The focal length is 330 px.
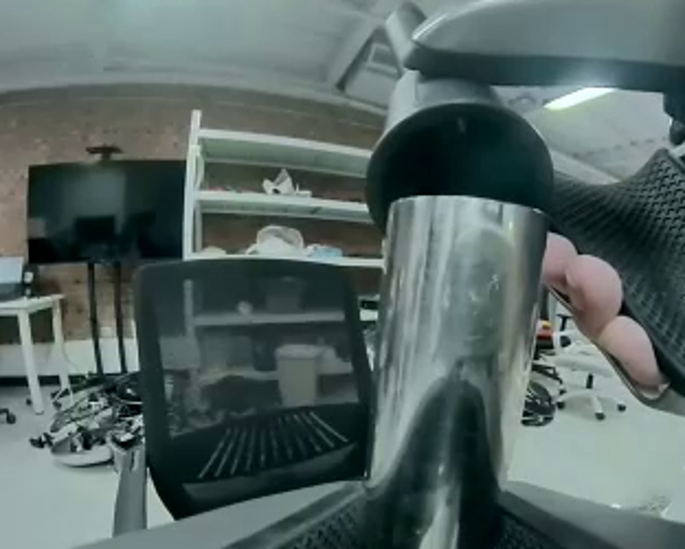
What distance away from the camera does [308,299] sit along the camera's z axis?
2.586 ft

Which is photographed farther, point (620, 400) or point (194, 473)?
point (620, 400)

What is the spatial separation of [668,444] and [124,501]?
2.64 m

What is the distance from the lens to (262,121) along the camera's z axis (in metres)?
3.14

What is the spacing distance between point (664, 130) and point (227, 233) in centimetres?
539.4

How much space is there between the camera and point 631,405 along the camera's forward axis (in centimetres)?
193.2

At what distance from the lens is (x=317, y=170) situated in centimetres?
326.4

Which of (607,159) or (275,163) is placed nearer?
(275,163)

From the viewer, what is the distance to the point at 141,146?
9.234 feet

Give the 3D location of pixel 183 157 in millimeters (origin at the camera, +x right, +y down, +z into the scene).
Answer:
(-1428, -1053, 2929)

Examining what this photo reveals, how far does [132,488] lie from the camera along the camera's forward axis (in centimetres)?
43.1

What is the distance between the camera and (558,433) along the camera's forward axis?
5.464 feet

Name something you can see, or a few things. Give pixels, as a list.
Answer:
- shiny metal vacuum wand (453, 422)

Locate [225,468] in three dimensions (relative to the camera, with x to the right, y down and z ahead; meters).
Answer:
(-0.250, 0.377, 0.602)

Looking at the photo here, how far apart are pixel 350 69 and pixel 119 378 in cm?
325.7

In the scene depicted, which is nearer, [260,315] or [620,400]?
[260,315]

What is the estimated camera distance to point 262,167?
311.9cm

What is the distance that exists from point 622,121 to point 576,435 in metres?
4.06
